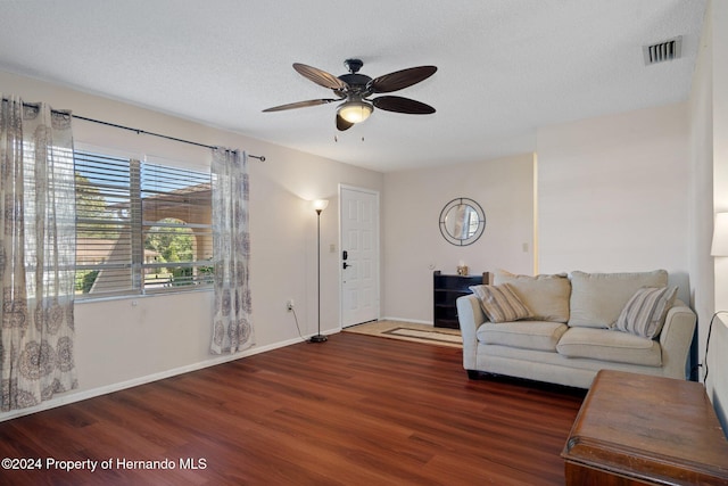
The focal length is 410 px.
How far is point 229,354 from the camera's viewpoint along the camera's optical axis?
14.5 ft

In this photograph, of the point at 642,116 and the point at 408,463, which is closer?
the point at 408,463

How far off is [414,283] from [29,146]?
16.7 ft

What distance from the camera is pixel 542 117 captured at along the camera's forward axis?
4.13 metres

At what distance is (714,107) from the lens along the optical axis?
7.16 feet

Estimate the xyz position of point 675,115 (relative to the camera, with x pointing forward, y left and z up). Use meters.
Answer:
(3.81, -2.86, 1.17)

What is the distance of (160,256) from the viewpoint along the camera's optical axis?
3.94m

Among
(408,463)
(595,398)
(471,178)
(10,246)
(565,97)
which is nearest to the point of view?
(595,398)

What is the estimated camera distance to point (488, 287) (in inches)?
157

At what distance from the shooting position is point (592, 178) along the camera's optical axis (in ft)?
13.7

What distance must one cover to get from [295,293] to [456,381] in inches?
95.0

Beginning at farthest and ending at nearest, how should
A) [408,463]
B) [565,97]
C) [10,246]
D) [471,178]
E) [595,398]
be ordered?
[471,178], [565,97], [10,246], [408,463], [595,398]

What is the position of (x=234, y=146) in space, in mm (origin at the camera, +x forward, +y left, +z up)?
(4586, 1430, 1071)

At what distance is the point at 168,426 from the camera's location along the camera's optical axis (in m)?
2.81

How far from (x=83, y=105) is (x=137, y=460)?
2754mm

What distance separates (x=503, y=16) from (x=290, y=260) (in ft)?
12.1

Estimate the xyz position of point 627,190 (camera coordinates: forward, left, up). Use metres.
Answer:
(4.02, -2.56, 0.51)

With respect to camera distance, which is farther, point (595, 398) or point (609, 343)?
point (609, 343)

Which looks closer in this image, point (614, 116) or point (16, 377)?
point (16, 377)

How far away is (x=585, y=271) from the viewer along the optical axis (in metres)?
4.22

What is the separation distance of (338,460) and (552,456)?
1198 millimetres

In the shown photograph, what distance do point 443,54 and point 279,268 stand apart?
3189mm

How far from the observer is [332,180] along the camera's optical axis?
592 cm
